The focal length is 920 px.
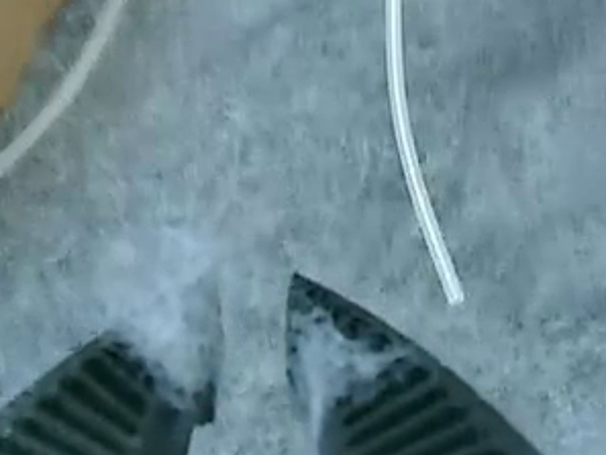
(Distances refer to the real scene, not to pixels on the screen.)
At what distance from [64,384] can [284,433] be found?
8.0 centimetres

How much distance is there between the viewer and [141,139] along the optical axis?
0.192 metres

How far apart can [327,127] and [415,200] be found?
0.077 feet

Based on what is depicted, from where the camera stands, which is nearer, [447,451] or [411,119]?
[447,451]

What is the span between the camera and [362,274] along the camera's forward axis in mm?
185

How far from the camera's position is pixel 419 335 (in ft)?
0.599

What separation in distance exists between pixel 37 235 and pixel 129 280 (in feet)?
0.073

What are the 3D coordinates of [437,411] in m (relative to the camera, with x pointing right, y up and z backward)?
(0.014, -0.020, -0.102)

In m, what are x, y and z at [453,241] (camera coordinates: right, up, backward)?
(0.030, -0.003, -0.184)

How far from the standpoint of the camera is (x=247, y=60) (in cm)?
19.3

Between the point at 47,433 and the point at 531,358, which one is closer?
the point at 47,433

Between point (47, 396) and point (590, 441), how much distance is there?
111 millimetres

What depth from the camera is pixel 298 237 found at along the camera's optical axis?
18.7cm

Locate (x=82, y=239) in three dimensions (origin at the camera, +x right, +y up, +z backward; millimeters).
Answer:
(-46, -3, -189)

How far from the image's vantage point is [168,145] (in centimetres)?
19.1

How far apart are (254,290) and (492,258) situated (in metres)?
0.047

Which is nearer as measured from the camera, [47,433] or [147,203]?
[47,433]

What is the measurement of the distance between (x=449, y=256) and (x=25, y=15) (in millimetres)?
98

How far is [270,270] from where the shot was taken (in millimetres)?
186

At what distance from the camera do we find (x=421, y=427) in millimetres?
101

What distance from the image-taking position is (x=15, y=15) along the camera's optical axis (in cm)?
17.8
